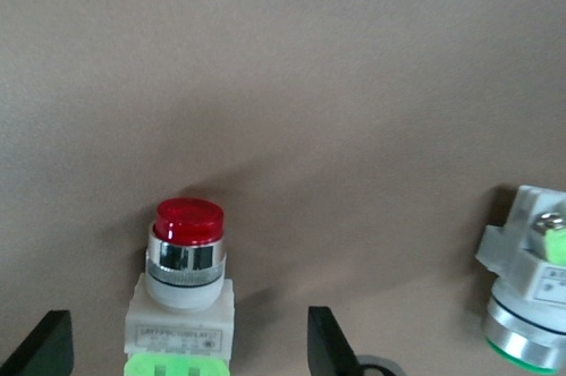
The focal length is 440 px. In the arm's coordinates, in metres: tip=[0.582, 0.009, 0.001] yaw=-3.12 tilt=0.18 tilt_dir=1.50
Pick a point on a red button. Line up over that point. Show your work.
Red button: pixel (182, 316)
Going straight down, the gripper lands at: (191, 321)
Offset right in the image ≈ -0.002 m
Offset up in the image ≈ 0.010 m
Image right, in the arm's axes = (cos(yaw), sin(yaw)) = (cos(-3.12), sin(-3.12)) = (-1.000, -0.022)
Image up, in the arm's axes = (-sin(yaw), cos(yaw)) = (0.022, -1.000)
Move = offset right * image right + offset up * image up = -0.002 * (-1.000, -0.022) + 0.010 * (0.022, -1.000) = (0.002, -0.010) m
Goal = tip + move = (0.582, 0.009) + (0.002, -0.010) = (0.584, -0.001) m
Distance to move = sqrt(0.002^2 + (-0.010)^2) = 0.010 m
Already lined up (within 0.02 m)? 0.010 < 0.02, so yes
